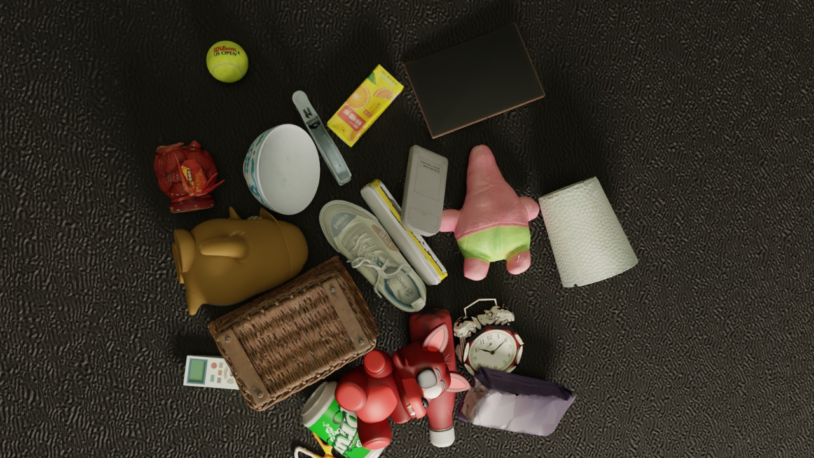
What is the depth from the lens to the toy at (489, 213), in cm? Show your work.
Opposite edges: (481, 145), (481, 280)
True span parallel to the image plane ≈ 23.5 cm
Span in pixels = 280 − 145 = 135 px
Focal length ≈ 580 px
Distance = focal length × true span ÷ span in pixels = 580 × 23.5 ÷ 135 = 101.0 cm
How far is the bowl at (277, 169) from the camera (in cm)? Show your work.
Opposite edges: (286, 123), (286, 215)
True span parallel to the image plane ≈ 14.9 cm
Span in pixels = 215 − 123 = 92 px
Distance = focal length × true span ÷ span in pixels = 580 × 14.9 ÷ 92 = 93.9 cm
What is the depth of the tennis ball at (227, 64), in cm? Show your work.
Opposite edges: (205, 61), (248, 61)
True span parallel to the image plane ≈ 6.9 cm
Span in pixels = 248 − 205 = 43 px
Distance = focal length × true span ÷ span in pixels = 580 × 6.9 ÷ 43 = 93.1 cm
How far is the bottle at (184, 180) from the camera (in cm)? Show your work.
Opposite edges: (192, 141), (192, 211)
True span parallel to the image plane ≈ 11.2 cm
Span in pixels = 211 − 141 = 70 px
Distance = focal length × true span ÷ span in pixels = 580 × 11.2 ÷ 70 = 92.8 cm
